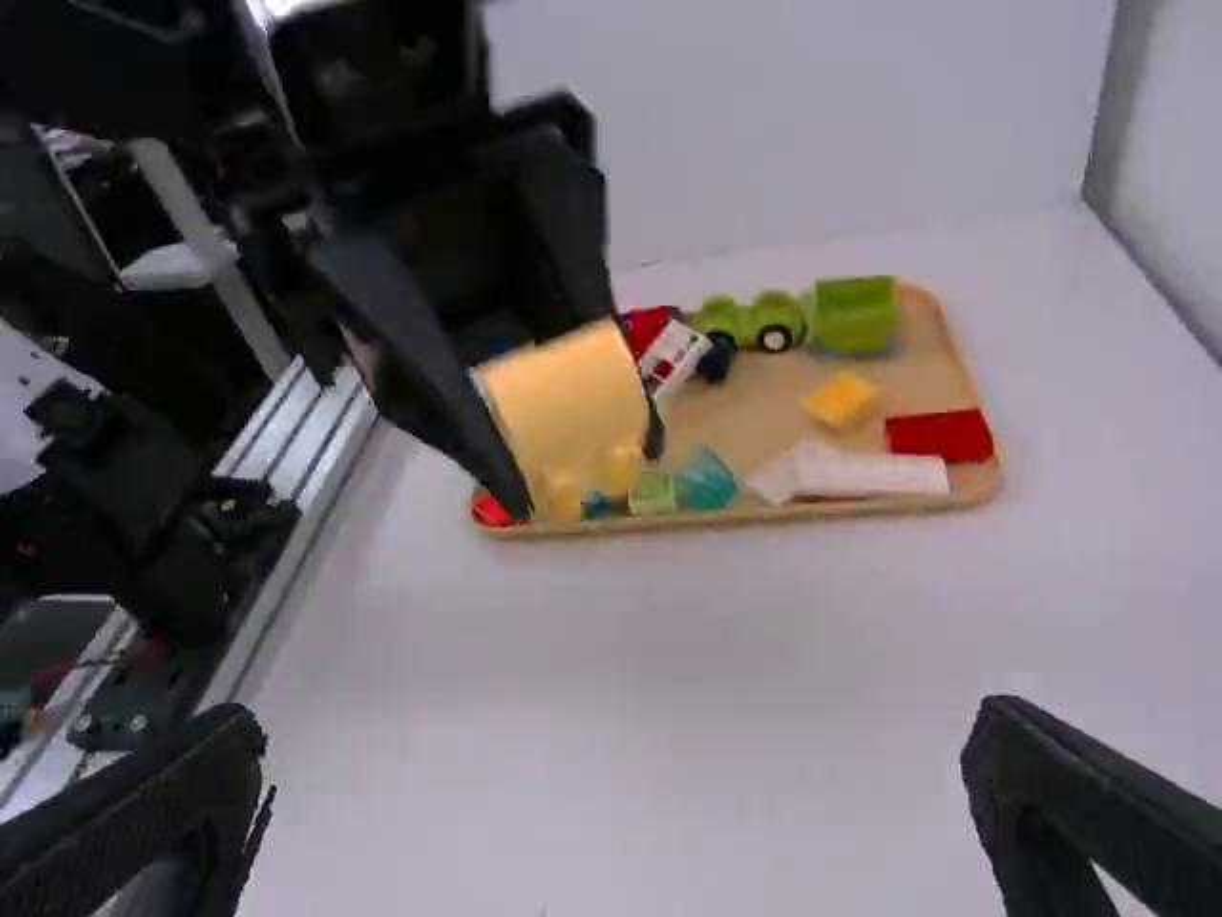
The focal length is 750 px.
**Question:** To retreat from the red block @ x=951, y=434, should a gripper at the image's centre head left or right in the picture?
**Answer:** Left.

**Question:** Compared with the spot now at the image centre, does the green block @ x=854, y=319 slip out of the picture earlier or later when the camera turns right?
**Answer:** Later.

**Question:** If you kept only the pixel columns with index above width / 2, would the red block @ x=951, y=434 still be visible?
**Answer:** Yes.

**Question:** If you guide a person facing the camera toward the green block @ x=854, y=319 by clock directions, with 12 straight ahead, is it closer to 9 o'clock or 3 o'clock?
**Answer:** 9 o'clock.

